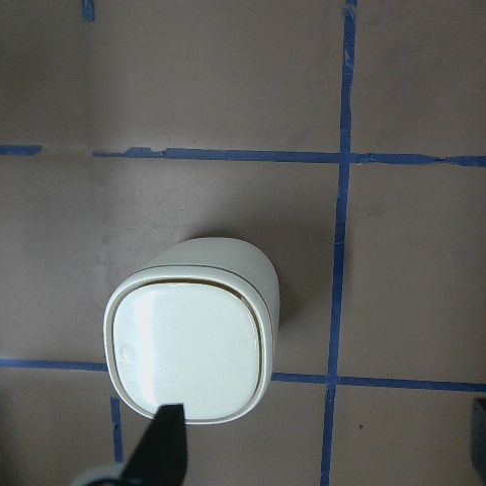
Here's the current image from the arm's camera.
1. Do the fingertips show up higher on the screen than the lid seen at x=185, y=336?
no
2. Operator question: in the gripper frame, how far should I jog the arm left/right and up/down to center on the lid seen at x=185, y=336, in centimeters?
left: 9.3, down: 3.1
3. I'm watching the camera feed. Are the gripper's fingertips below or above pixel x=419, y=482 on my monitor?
above
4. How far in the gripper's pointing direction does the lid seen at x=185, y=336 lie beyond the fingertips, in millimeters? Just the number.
194
